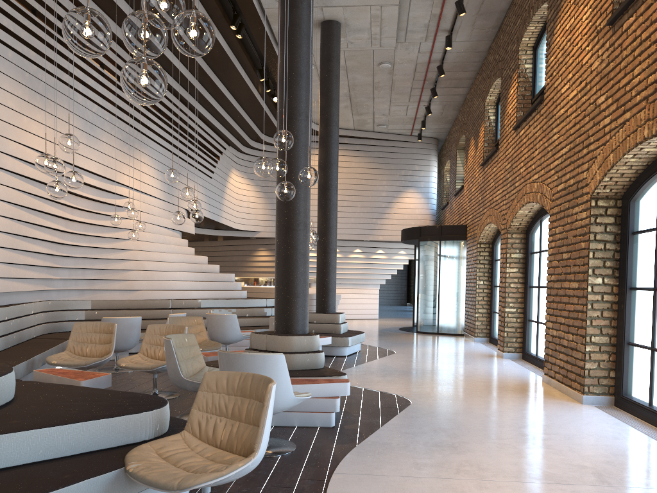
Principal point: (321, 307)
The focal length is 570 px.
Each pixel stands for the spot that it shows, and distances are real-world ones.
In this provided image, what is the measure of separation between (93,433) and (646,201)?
538cm

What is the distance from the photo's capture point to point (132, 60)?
2.04 m

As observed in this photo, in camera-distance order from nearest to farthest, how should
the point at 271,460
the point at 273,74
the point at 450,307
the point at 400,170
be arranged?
the point at 271,460 → the point at 273,74 → the point at 450,307 → the point at 400,170

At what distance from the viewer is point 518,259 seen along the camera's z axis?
9775 mm

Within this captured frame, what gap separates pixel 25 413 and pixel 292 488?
1.57 metres

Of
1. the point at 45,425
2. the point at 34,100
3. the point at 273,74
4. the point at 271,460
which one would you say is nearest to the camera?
the point at 45,425

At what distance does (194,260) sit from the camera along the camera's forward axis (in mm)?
11738

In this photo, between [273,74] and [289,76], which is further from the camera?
[273,74]

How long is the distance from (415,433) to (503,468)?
99cm

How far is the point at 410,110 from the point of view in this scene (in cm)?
1588

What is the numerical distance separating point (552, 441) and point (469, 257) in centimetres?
940

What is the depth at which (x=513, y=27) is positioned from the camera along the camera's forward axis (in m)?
9.62

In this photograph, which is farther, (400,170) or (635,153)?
(400,170)

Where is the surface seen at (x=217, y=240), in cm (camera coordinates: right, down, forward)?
(-366, -236, 1987)

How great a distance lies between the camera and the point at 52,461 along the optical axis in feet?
9.00

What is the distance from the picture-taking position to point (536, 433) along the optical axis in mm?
4848

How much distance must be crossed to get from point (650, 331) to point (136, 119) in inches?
346

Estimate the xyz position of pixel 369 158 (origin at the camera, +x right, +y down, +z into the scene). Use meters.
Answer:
(1.56, -4.87, 18.43)

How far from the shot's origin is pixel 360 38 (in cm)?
1094

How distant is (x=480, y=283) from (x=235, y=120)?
7.79 meters

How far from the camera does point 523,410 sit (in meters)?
5.75

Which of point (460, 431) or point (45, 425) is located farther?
point (460, 431)

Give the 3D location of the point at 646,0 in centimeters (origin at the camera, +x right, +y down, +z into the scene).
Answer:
(279, -264, 487)
